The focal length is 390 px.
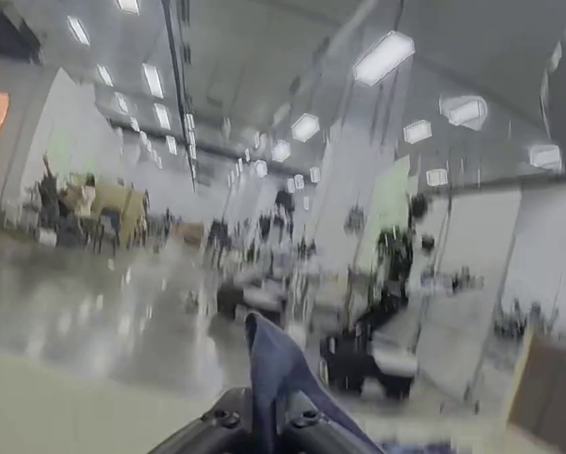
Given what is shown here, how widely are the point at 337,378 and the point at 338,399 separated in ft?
0.558

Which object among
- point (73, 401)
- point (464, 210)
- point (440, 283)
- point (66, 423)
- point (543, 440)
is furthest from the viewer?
point (464, 210)

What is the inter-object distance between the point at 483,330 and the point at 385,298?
875 mm

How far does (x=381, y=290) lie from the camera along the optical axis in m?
2.792

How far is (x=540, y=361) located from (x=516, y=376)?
0.391 feet

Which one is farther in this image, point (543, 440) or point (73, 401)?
point (543, 440)

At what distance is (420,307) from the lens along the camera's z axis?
371.1 cm

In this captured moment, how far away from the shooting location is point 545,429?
951mm

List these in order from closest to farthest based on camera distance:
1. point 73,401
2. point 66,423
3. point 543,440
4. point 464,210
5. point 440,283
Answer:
point 66,423 → point 73,401 → point 543,440 → point 440,283 → point 464,210

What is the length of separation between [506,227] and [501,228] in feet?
0.181

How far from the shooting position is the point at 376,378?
8.268 feet

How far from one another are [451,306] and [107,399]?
3.146m

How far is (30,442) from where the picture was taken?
0.477 m

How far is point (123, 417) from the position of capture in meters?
0.684

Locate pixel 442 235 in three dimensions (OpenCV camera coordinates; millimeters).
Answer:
(1604, 85, 3683)

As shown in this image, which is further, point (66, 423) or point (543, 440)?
point (543, 440)

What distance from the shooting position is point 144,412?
739 mm

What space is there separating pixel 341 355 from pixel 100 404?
6.754 ft

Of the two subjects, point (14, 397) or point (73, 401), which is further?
point (73, 401)

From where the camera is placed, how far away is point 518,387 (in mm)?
1139

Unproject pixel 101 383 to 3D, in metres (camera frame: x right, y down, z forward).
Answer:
(-0.427, 0.372, 0.798)

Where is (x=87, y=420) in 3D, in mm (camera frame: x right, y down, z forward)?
(-373, 375, 622)

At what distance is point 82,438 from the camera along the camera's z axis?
1.833 feet
